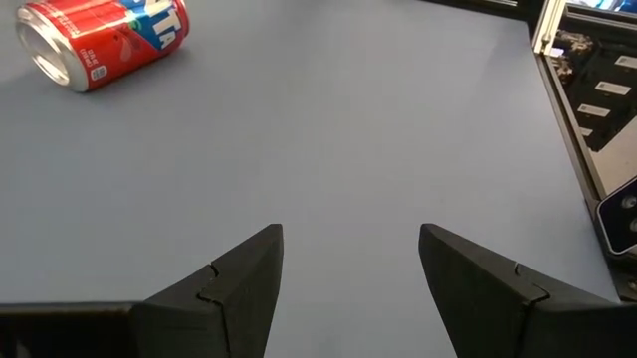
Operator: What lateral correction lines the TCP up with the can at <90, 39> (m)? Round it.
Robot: 0.20 metres left
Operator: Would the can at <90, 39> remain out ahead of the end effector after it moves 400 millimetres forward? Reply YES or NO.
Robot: NO
